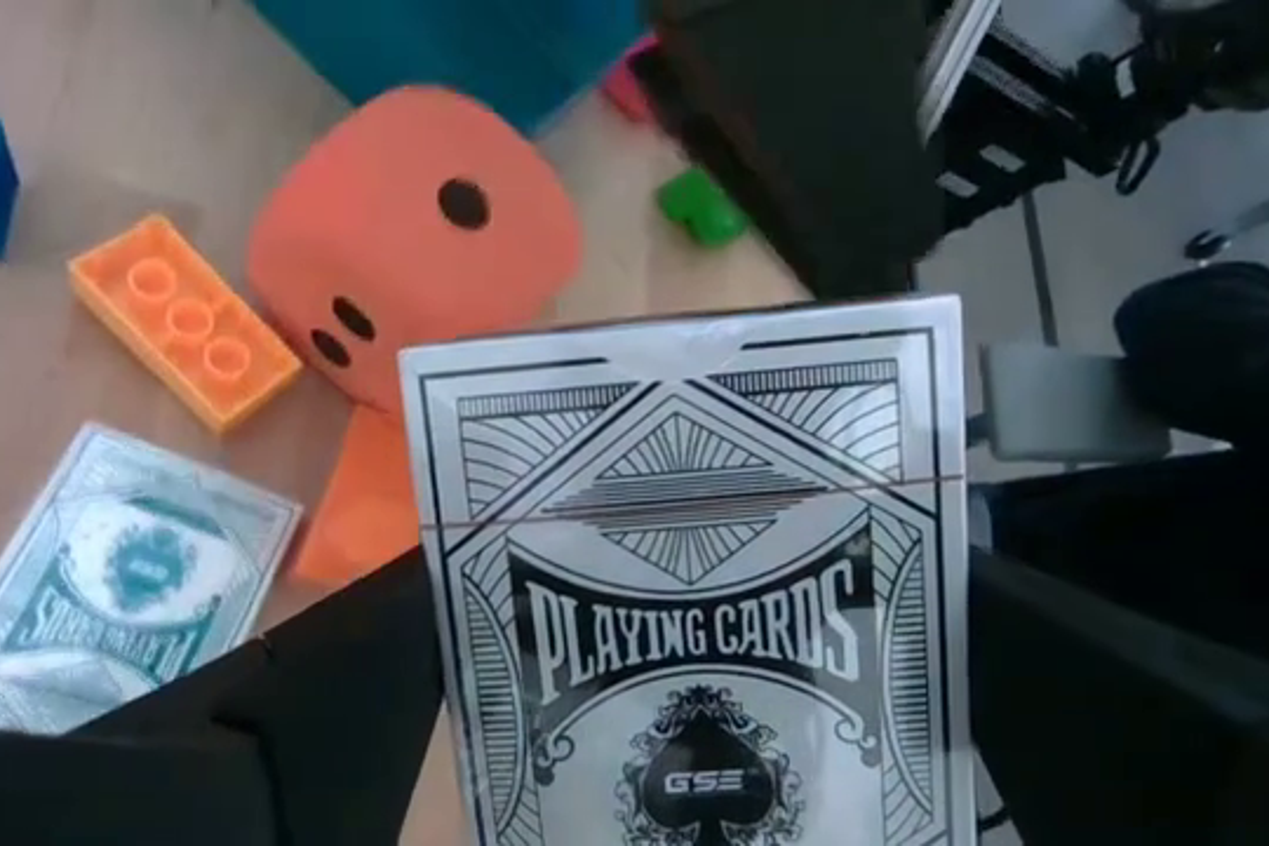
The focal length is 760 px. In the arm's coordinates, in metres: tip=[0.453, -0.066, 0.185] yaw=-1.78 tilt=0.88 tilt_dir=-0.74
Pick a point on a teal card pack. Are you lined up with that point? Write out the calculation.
Teal card pack: pixel (102, 586)
Where the gripper would land if lowered straight down: (682, 563)
Gap right in the picture ≈ -0.078 m
Gap up in the picture ≈ 0.016 m, after correcting for the viewing angle (in raw pixels, the point is below the landing spot)
Picture right, in the arm's axes = (cos(yaw), sin(yaw)) = (cos(-1.78), sin(-1.78)) = (-0.208, -0.978)
Picture up, in the arm's axes = (-sin(yaw), cos(yaw)) = (0.978, -0.208)
Move = gap right × picture right + gap up × picture up = -0.078 × (-0.208, -0.978) + 0.016 × (0.978, -0.208) = (0.032, 0.073) m
Target = tip + move = (0.453, -0.066) + (0.032, 0.073) = (0.485, 0.007) m
Distance to move = √(0.032² + 0.073²) = 0.080 m
Lined up (within 0.02 m)? 0.080 ≥ 0.02, so no
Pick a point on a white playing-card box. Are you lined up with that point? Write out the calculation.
White playing-card box: pixel (692, 565)
Where the gripper would land if lowered straight down: (682, 563)
Gap right in the picture ≈ -0.012 m
Gap up in the picture ≈ -0.005 m
Picture right, in the arm's axes = (cos(yaw), sin(yaw)) = (cos(-1.78), sin(-1.78)) = (-0.208, -0.978)
Picture up, in the arm's axes = (-sin(yaw), cos(yaw)) = (0.978, -0.208)
Move = gap right × picture right + gap up × picture up = -0.012 × (-0.208, -0.978) + (-0.005) × (0.978, -0.208) = (-0.002, 0.013) m
Target = tip + move = (0.453, -0.066) + (-0.002, 0.013) = (0.451, -0.053) m
Distance to move = √((-0.002)² + 0.013²) = 0.013 m
Lined up (within 0.02 m)? 0.013 < 0.02, so yes
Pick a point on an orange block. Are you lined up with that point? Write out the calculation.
Orange block: pixel (184, 318)
Where the gripper would land if lowered straight down: (682, 563)
Gap right in the picture ≈ -0.073 m
Gap up in the picture ≈ 0.099 m
Picture right, in the arm's axes = (cos(yaw), sin(yaw)) = (cos(-1.78), sin(-1.78)) = (-0.208, -0.978)
Picture up, in the arm's axes = (-sin(yaw), cos(yaw)) = (0.978, -0.208)
Move = gap right × picture right + gap up × picture up = -0.073 × (-0.208, -0.978) + 0.099 × (0.978, -0.208) = (0.112, 0.051) m
Target = tip + move = (0.453, -0.066) + (0.112, 0.051) = (0.565, -0.015) m
Distance to move = √(0.112² + 0.051²) = 0.123 m
Lined up (within 0.02 m)? 0.123 ≥ 0.02, so no
